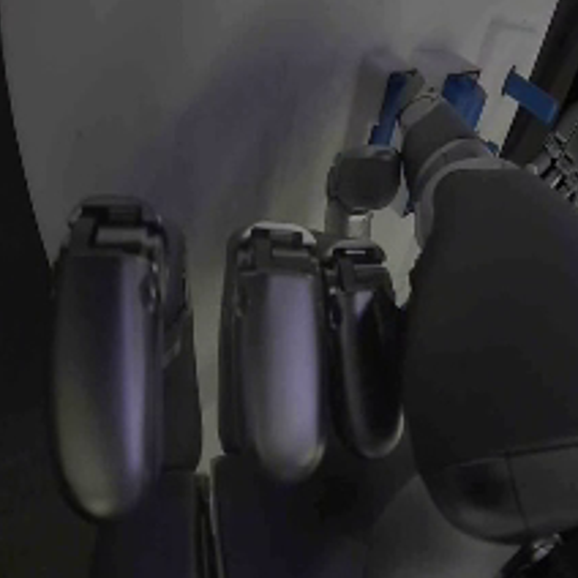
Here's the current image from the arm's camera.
Checking: how far is the surface at <344, 129> from the surface at <104, 66>?
0.094 m
Quick one: the surface at <104, 66> nearer the lens than the surface at <211, 276>?
yes
which one closer to camera, the surface at <344, 129> or the surface at <279, 77>?
the surface at <279, 77>
What distance separates the surface at <475, 50> from the surface at <148, 126>?
0.185 m
Depth reading at the surface at <148, 126>?
0.089 m
For this image, determine the depth of the surface at <475, 50>.
0.175 m
The surface at <279, 77> and the surface at <320, 134>: distance?
0.031 m
Tell me if the surface at <320, 134> is nearer to the camera than 0.1 m.
no
